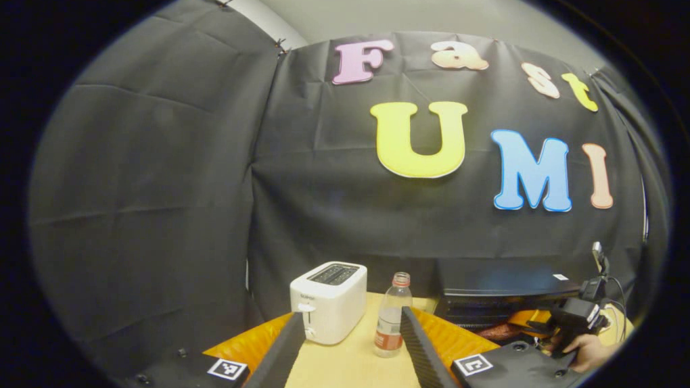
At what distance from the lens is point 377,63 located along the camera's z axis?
2.823 ft

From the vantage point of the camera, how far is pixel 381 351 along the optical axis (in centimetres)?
34.5

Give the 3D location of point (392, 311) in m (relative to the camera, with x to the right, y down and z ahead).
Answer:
(0.090, 0.249, 0.345)

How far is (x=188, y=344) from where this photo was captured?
0.399 metres

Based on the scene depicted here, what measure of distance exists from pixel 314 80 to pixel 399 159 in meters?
0.642

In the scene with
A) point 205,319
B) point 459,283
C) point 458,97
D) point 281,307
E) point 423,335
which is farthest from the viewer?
point 281,307

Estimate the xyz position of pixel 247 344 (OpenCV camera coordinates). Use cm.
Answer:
(-5.3, 8.9, 8.0)

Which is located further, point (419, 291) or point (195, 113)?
point (419, 291)

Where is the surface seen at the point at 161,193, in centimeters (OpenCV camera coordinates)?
(-52.0, -2.1, 45.1)

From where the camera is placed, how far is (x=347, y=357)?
0.345 meters

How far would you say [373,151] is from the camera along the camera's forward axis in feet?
2.480

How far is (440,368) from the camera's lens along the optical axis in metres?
0.054

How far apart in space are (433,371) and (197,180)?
2.453ft

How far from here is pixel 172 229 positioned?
480 mm

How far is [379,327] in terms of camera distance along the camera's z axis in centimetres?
36.0

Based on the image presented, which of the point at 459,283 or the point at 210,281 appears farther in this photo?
the point at 210,281

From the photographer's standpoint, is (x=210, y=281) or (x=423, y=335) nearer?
(x=423, y=335)

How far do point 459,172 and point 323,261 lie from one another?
62.1 centimetres

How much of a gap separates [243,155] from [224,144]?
102 millimetres

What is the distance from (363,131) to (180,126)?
25.63 inches

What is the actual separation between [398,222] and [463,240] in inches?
9.34

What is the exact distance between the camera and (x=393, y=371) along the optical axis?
28.8 centimetres

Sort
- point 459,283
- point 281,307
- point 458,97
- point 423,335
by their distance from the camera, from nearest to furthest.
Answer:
point 423,335, point 459,283, point 458,97, point 281,307
